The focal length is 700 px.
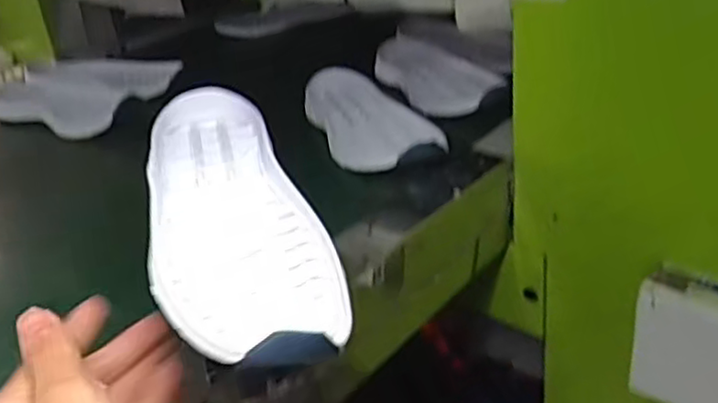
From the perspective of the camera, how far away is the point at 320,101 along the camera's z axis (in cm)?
70.7

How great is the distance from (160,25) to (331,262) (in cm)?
79.0

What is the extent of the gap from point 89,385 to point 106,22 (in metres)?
0.84

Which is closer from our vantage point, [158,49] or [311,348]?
[311,348]

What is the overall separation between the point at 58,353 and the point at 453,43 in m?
0.65

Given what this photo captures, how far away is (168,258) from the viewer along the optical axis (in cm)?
33.5

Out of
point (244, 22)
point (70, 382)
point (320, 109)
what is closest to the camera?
point (70, 382)

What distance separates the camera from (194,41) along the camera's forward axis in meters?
1.02

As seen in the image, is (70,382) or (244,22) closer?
(70,382)

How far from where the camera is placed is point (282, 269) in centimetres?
34.1

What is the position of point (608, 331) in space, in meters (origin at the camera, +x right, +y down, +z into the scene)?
(0.206, 0.107, 0.579)

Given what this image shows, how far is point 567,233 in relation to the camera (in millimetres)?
554

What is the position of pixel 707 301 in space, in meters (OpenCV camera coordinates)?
(0.230, 0.066, 0.465)

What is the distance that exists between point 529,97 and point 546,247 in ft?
0.42

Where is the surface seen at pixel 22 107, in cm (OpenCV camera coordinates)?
(-37.8, -10.5, 78.9)

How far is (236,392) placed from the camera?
0.80 meters

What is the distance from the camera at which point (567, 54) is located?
0.49 meters

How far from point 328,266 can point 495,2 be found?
0.27 m

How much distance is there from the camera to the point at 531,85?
52.1 centimetres

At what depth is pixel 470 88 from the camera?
2.300ft

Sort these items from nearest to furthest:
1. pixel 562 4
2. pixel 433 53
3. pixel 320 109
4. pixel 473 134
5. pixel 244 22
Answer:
pixel 562 4
pixel 473 134
pixel 320 109
pixel 433 53
pixel 244 22

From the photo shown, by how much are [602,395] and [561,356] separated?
0.150ft

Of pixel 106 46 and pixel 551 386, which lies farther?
pixel 106 46
